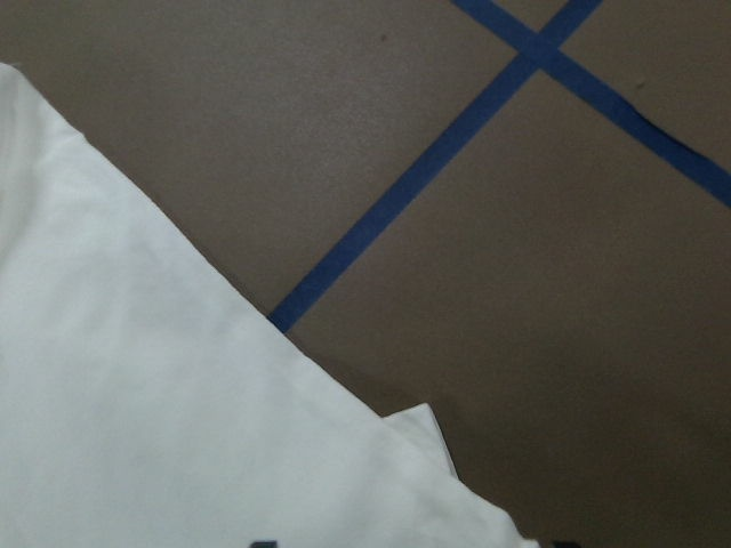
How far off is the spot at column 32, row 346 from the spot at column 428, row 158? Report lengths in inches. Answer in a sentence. The distance separating the spot at column 428, row 158 and the spot at column 32, row 346 is roughly 7.1 inches.
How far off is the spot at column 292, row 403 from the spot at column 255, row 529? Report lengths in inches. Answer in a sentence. The distance separating the spot at column 255, row 529 and the spot at column 292, row 403 is roughly 1.8 inches.
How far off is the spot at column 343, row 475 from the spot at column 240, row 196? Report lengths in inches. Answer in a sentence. The distance separating the spot at column 240, row 196 and the spot at column 343, row 475 is roughly 4.5 inches.
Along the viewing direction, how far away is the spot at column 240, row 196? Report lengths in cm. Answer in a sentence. The estimated depth of the spot at column 240, row 196 from the camera is 21.6 centimetres.
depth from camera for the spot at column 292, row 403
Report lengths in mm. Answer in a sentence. The spot at column 292, row 403 has a depth from the camera of 195 millimetres.
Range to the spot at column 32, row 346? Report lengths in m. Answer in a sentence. The z-distance from the camera to the spot at column 32, row 346 is 0.221 metres.
